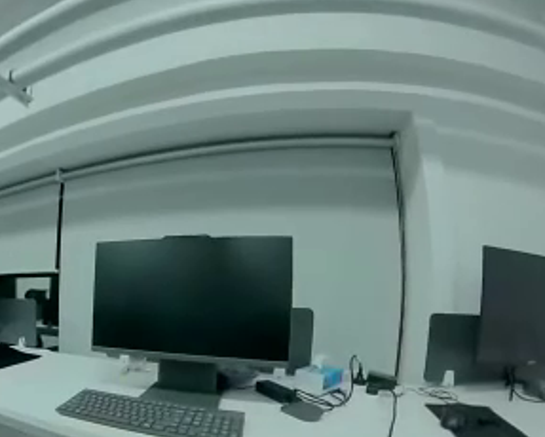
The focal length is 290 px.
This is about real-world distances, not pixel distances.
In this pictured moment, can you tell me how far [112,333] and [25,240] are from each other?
4.368 ft

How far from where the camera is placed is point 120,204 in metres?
1.407

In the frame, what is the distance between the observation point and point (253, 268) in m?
0.728

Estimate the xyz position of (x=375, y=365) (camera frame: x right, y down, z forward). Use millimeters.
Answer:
(491, 603, 1223)

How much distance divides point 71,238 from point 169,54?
109.1 cm

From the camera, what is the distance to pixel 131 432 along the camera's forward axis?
0.403m

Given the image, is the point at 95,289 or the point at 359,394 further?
the point at 359,394

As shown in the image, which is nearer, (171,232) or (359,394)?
(359,394)

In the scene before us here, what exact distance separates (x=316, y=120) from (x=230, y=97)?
0.381m

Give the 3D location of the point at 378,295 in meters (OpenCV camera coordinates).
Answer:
(0.479, 0.311, 1.308)

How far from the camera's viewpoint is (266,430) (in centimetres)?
51.9

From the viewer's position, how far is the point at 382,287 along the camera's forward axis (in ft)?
4.316

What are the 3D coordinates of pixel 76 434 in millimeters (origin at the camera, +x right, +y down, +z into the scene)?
(-355, 413, 359)

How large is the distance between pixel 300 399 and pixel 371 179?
1.047 metres

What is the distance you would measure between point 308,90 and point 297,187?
42.1 centimetres

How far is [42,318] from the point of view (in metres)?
1.232

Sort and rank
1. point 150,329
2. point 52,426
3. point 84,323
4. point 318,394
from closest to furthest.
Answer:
point 52,426
point 150,329
point 318,394
point 84,323

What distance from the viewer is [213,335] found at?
26.21 inches

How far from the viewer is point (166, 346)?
64.5 cm

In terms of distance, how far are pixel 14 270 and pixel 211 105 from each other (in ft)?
5.081

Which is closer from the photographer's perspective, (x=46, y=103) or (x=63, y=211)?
(x=46, y=103)

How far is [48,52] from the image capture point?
1.027 meters

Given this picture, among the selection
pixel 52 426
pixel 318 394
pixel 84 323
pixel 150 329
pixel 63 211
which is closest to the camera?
pixel 52 426
